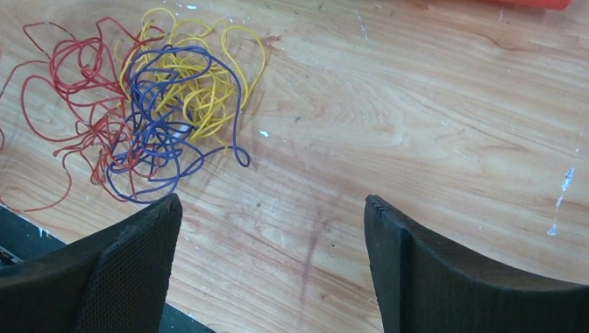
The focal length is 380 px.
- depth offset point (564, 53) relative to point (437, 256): 14.9 centimeters.
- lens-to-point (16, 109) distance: 32.1 centimeters.
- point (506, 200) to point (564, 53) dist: 10.1 centimeters.
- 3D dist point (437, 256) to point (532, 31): 22.4 centimeters.
